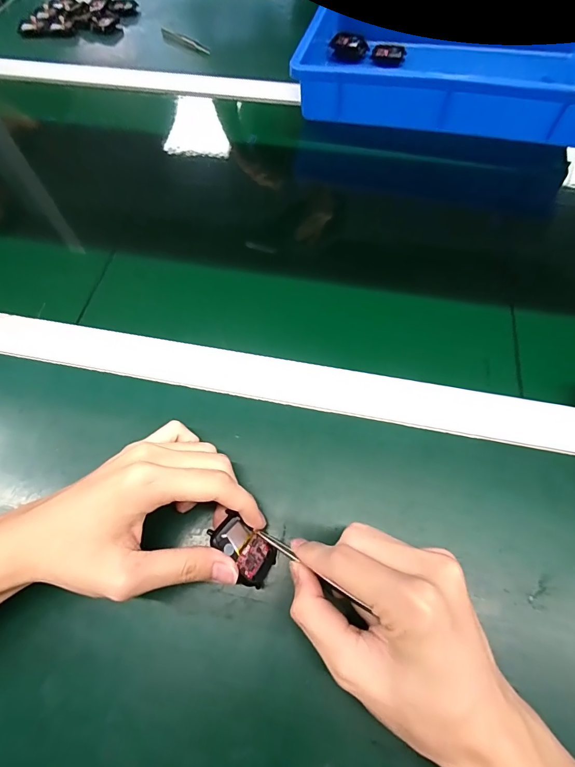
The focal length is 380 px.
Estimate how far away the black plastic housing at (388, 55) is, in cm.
55.7
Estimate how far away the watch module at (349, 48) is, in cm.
56.0
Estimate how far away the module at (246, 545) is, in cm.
25.9
